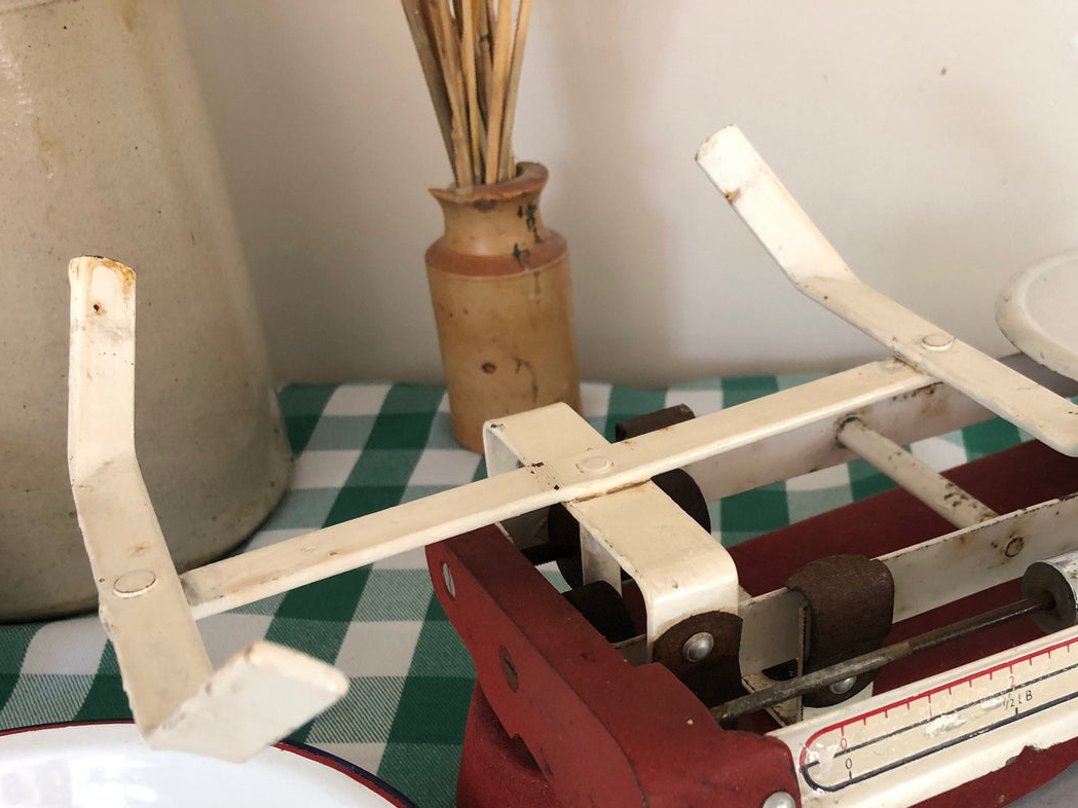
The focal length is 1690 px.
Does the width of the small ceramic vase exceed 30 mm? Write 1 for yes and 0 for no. 1
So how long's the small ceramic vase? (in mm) 97 mm
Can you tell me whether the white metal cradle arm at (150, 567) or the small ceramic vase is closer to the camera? The white metal cradle arm
